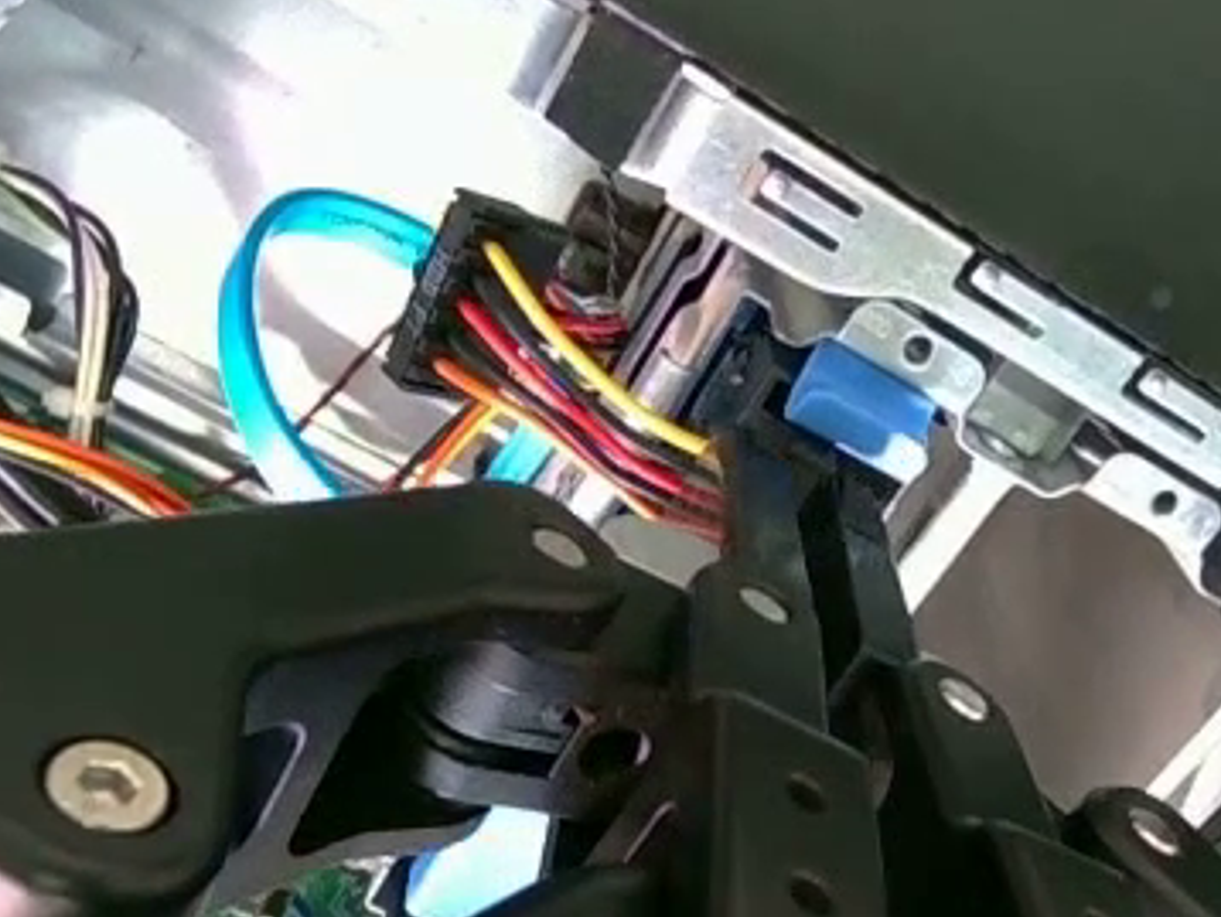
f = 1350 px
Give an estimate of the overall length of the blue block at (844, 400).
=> 1.6 cm
